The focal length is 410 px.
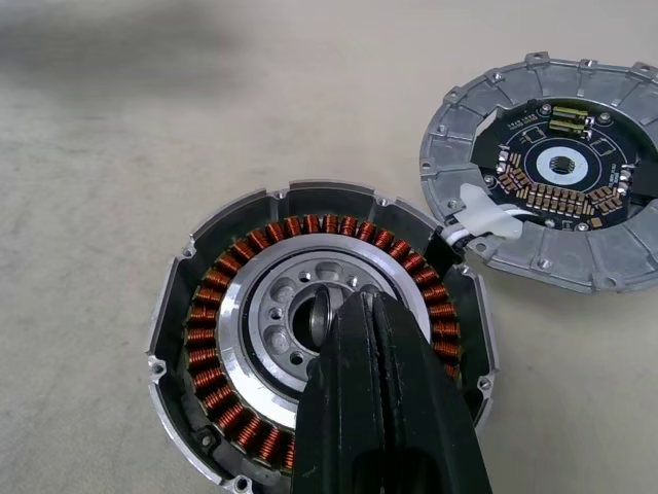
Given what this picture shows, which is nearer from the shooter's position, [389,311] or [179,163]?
[389,311]

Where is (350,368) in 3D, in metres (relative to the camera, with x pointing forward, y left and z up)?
(0.069, -0.004, -0.020)

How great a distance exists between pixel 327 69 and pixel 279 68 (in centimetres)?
2.6

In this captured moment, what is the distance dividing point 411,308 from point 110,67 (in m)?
0.20

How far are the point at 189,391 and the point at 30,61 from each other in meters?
0.20

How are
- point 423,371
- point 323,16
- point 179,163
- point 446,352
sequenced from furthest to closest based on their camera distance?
point 323,16, point 179,163, point 446,352, point 423,371

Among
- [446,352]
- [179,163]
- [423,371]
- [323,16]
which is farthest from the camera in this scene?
[323,16]

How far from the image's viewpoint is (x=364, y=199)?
0.13 meters

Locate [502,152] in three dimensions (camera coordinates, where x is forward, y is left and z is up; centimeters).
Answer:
(14.0, -6.1, 3.2)

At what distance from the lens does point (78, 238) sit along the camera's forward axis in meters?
0.15

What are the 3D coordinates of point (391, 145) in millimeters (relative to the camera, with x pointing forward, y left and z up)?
(186, -30, 46)

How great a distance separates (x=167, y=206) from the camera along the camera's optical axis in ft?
0.52

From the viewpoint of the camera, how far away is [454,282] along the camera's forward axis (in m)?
0.12

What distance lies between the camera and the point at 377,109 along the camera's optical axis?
200 mm

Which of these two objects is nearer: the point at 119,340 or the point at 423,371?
the point at 423,371

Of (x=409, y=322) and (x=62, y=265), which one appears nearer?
(x=409, y=322)

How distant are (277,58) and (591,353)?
19.8 cm

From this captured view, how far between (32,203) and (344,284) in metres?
0.13

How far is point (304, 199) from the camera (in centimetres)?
13.4

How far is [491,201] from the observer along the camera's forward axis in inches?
4.97

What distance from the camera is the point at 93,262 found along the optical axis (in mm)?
145

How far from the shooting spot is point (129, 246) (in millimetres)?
149

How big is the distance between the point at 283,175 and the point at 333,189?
0.04m
